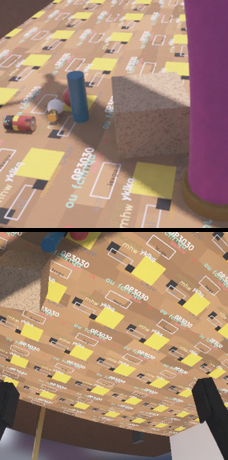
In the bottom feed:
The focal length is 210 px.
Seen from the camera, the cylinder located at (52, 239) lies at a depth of 32.5 cm.
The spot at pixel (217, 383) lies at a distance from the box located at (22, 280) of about 85.6 cm.
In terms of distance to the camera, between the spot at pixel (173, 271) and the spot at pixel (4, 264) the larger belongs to the spot at pixel (173, 271).
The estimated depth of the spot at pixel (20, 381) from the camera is 81.9 cm.
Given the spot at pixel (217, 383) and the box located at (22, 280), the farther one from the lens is the spot at pixel (217, 383).
